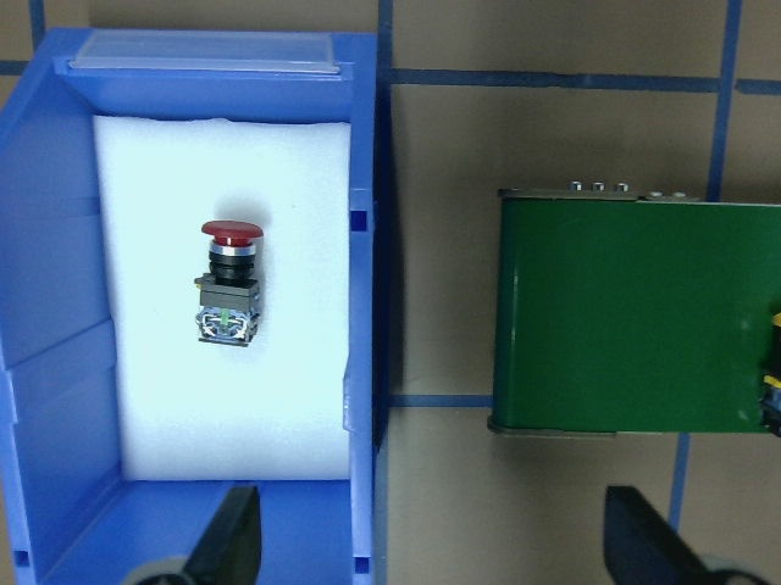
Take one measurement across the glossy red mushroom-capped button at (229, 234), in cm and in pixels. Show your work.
Actual size ~ 3.3 cm
Opposite edges: (209, 234), (262, 234)
Size in the image = 262 - 209 = 53 px
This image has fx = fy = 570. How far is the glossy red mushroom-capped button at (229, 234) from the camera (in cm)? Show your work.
Depth = focal length * actual size / size in the image = 570 * 3.3 / 53 = 35.5 cm
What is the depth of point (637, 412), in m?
0.371
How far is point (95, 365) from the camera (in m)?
0.374
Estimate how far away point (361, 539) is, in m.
0.304
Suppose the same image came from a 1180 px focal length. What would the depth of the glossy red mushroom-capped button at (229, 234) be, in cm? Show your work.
Depth = focal length * actual size / size in the image = 1180 * 3.3 / 53 = 73.5 cm
